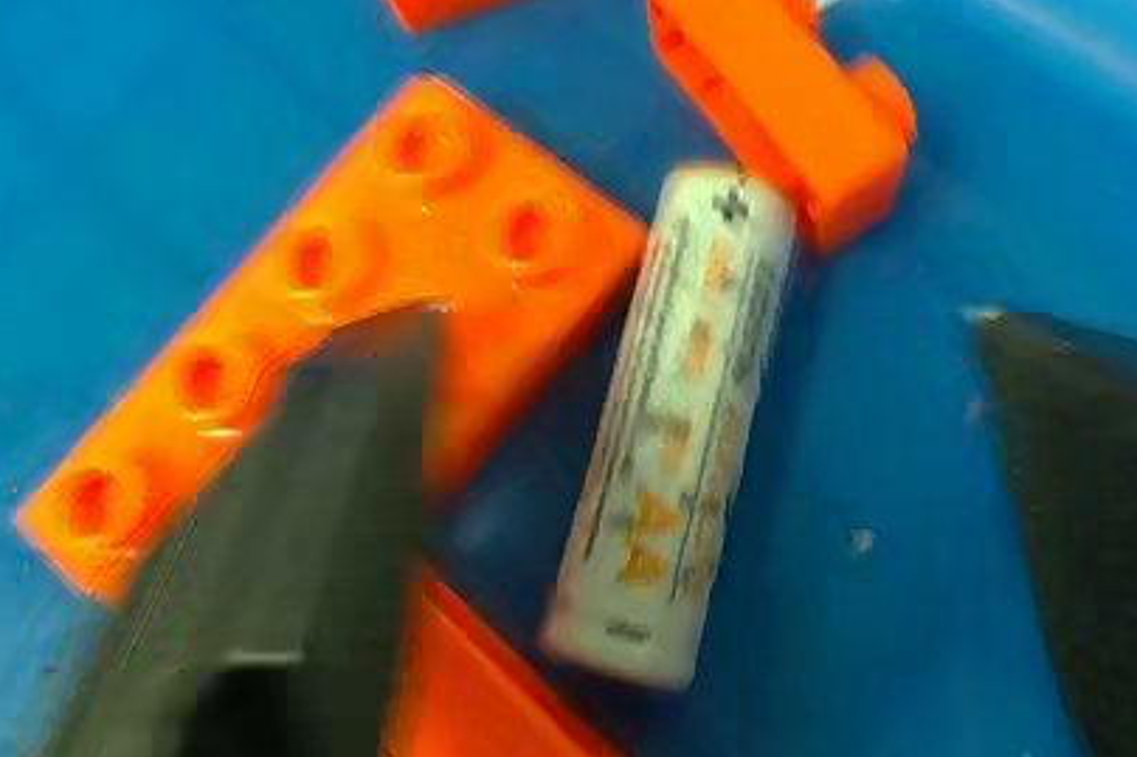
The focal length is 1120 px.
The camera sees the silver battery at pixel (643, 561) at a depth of 4.0 inches.
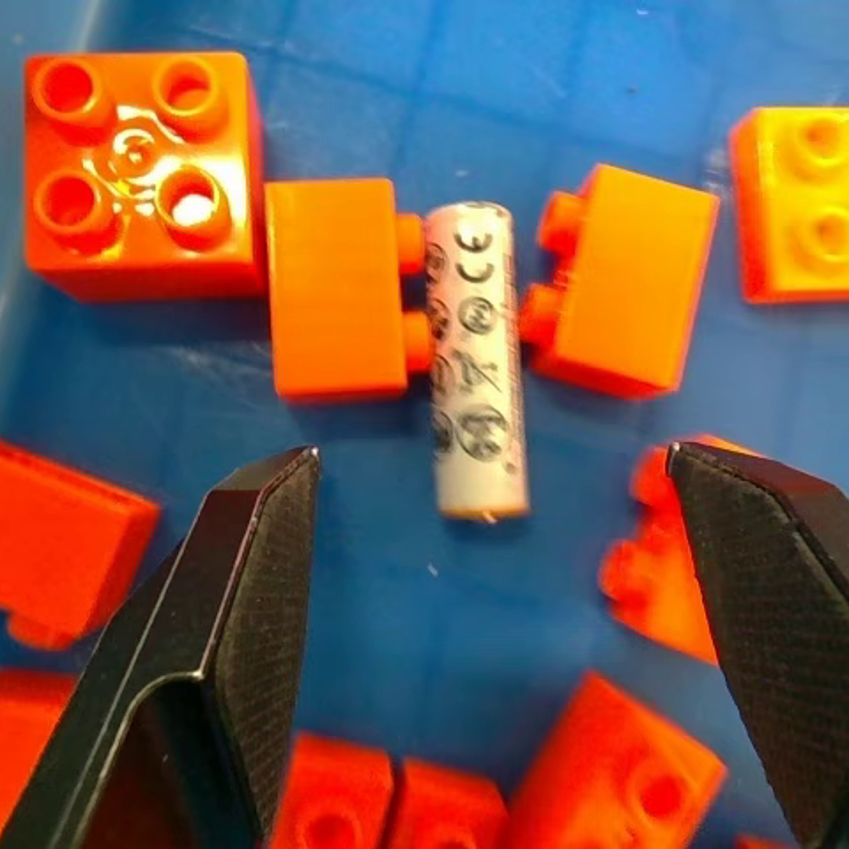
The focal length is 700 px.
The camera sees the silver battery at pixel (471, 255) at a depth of 4.2 inches.
